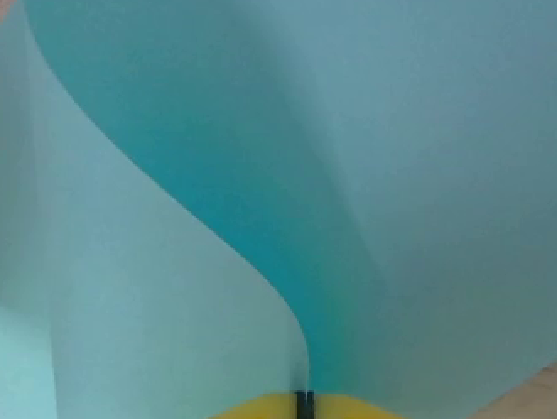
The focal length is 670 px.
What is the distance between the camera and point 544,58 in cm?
8.4

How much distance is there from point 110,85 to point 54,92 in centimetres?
1.2

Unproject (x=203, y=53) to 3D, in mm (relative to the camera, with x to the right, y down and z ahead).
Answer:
(-12, -24, 103)

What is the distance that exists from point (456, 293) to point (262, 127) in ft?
0.12

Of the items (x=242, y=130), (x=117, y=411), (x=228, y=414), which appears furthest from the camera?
(x=117, y=411)

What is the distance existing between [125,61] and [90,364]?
0.190ft

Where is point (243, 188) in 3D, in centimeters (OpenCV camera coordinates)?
(-0.5, -0.3, 10.6)

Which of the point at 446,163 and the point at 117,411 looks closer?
the point at 446,163

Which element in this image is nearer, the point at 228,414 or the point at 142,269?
the point at 228,414

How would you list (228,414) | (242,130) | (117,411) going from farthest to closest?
(117,411) > (242,130) > (228,414)

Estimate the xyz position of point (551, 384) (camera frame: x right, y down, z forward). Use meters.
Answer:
(0.039, 0.025, 0.095)

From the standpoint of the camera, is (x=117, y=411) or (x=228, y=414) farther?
(x=117, y=411)

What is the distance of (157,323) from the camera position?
0.390ft

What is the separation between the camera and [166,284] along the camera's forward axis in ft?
0.38

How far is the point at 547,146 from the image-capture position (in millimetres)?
87

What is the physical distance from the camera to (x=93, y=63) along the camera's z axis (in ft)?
0.36

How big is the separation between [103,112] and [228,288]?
36mm

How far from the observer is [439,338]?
0.325 ft

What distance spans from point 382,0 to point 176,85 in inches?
1.40

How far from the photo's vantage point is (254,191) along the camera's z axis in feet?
0.34

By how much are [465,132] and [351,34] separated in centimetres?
2.1

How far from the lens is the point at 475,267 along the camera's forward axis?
0.10 meters

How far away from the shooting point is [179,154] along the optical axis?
0.357 feet
